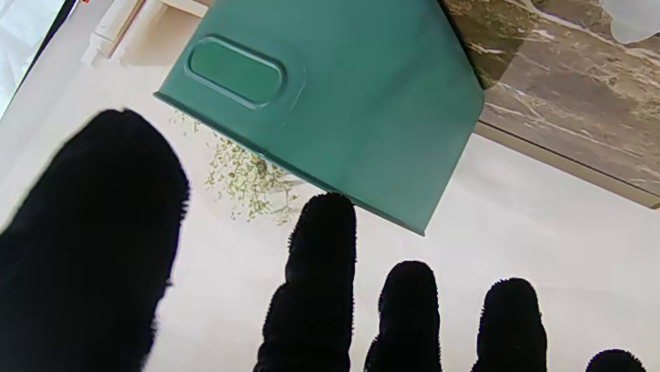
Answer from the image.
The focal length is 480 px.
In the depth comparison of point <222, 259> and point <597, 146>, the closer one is point <597, 146>.
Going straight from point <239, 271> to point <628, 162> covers 0.55 m.
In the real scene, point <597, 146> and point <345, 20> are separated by 0.27 m, point to point.
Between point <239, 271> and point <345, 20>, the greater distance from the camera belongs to point <239, 271>.
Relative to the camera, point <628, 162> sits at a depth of 0.41 m.
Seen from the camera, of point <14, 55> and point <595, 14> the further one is point <14, 55>.
